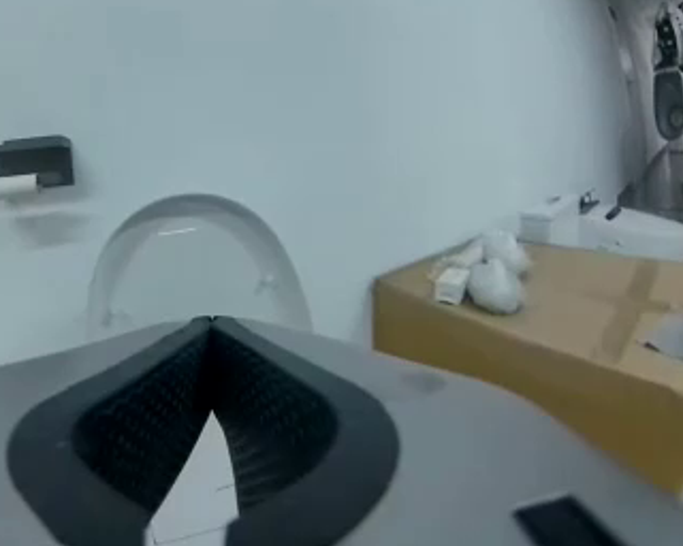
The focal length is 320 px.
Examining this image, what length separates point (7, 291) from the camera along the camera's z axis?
456mm

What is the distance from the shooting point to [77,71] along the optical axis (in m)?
0.41

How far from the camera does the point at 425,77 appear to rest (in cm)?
97.8

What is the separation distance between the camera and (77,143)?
0.46 meters

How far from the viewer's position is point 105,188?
1.724ft

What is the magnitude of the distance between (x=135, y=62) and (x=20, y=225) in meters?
0.45

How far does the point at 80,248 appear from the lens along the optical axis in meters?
0.53

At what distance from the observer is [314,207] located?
83.3 cm

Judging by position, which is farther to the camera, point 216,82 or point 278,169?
point 278,169

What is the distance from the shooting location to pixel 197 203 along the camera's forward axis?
18.64 inches

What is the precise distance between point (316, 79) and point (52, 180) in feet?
2.25

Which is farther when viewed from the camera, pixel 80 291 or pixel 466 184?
pixel 466 184

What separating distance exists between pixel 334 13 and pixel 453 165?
25.35 inches

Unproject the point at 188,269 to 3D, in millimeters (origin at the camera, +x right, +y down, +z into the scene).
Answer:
(-241, 5, 491)

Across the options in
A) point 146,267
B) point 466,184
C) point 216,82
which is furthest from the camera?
point 466,184

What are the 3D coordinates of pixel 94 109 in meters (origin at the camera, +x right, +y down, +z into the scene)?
(-0.491, -0.317, 0.463)

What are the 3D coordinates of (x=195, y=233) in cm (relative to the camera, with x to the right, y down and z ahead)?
(-23.3, -5.6, 48.8)

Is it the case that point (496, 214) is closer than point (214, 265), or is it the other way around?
point (214, 265)

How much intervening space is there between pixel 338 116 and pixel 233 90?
11.80 inches

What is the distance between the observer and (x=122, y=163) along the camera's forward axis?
0.53m

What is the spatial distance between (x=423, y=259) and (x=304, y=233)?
0.45 metres

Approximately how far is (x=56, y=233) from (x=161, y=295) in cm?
30.7

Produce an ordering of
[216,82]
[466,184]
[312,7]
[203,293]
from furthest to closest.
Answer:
[466,184]
[312,7]
[216,82]
[203,293]
